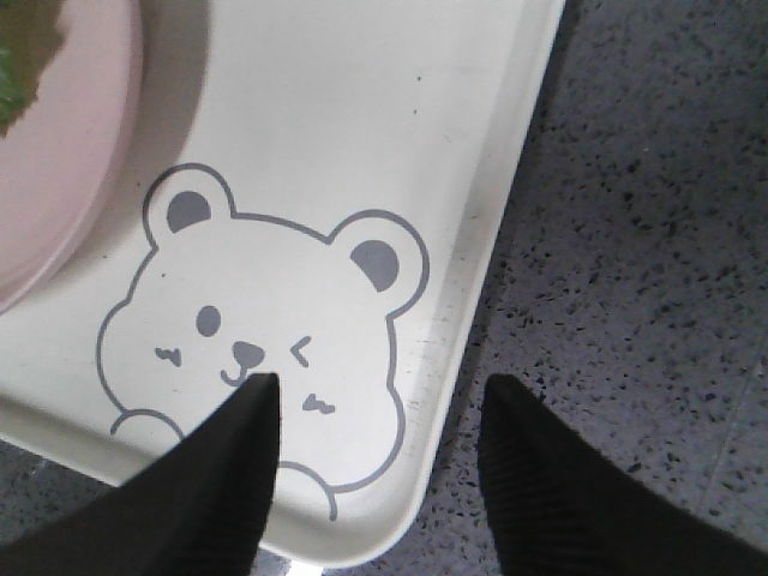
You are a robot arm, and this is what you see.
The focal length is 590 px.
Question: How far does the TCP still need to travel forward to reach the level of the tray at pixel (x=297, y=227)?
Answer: 8.7 cm.

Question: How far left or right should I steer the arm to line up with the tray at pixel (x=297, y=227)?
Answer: Left by 2.8 cm.

